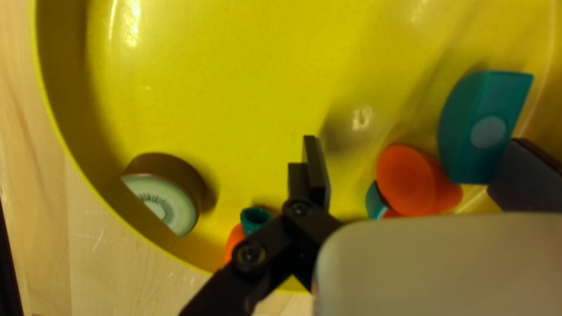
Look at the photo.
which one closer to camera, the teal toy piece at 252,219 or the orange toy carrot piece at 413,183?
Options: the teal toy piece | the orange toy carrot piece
the orange toy carrot piece
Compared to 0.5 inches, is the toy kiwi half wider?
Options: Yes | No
Yes
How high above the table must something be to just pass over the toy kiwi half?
1 inch
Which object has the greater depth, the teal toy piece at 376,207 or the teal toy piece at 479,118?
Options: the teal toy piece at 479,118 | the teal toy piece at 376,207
the teal toy piece at 376,207
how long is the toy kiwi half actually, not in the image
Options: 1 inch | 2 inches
2 inches
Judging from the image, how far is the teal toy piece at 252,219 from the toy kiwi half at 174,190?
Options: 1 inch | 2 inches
2 inches
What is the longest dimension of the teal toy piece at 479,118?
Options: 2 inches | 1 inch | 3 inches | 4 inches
2 inches
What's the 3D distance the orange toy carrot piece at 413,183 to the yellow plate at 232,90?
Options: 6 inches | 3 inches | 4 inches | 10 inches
4 inches
